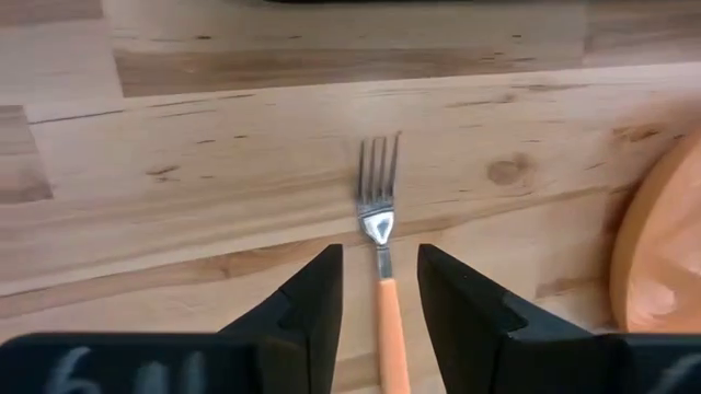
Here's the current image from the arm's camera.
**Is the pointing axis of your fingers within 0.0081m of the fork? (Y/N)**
N.

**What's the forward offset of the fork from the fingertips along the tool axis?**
0.11m.

